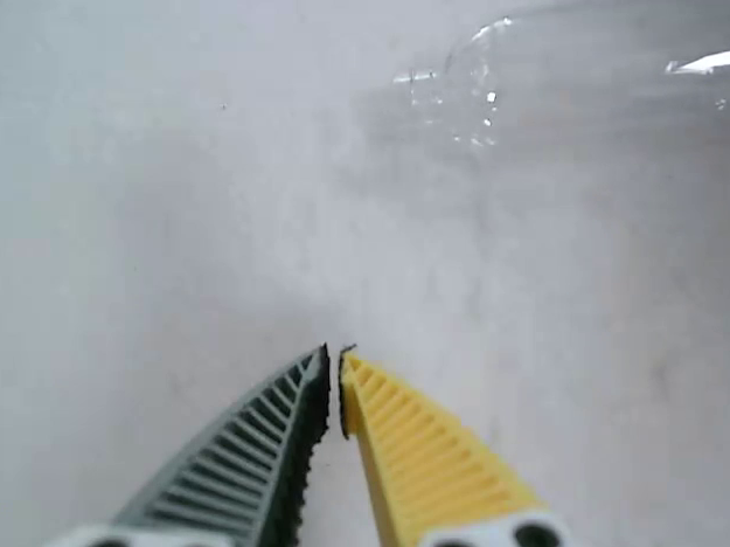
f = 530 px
> When you look at this picture and think about how far things are from the camera, which would you say is nearer, point x=714, y=445 or point x=131, y=340? Answer in a sentence.
Point x=714, y=445 sits closer.
> please estimate depth for point x=368, y=181
Answer in a sentence.
It's roughly 0.178m from the lens.
> Point x=4, y=516 is how far from the camera? Tell me briefly.
About 0.176m.
> which one closer to camera, point x=687, y=126 or point x=87, y=236? Tell me briefly.
Point x=687, y=126, by the look of it.
